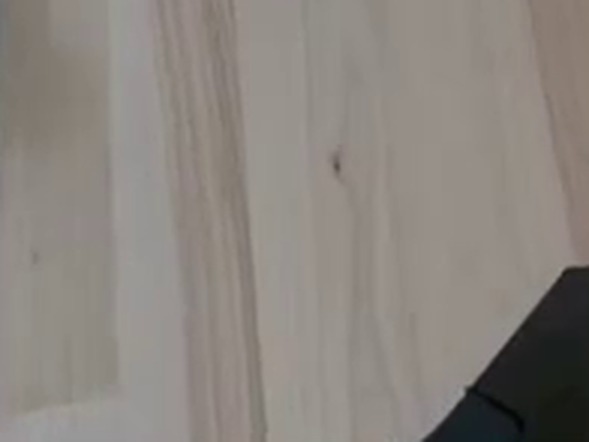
the spot at pixel column 34, row 76 vs the spot at pixel column 163, row 374 depth delta: 1.9 inches
estimated depth of the spot at pixel column 148, row 100: 13.0 inches
measured depth of the spot at pixel column 521, row 43: 10.8 inches
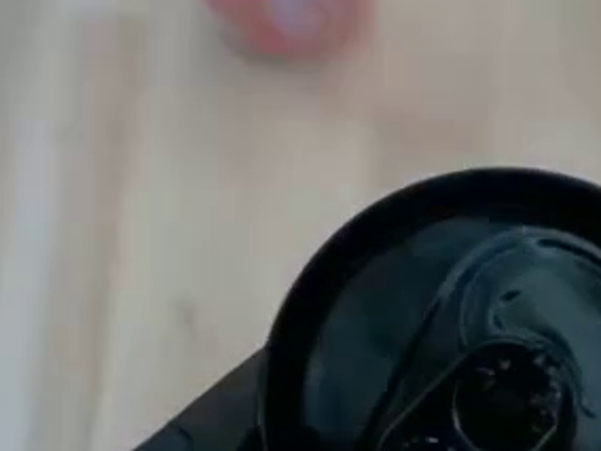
estimated depth of the spot at pixel column 83, row 155: 11.7 inches
measured depth of the spot at pixel column 563, row 106: 10.3 inches
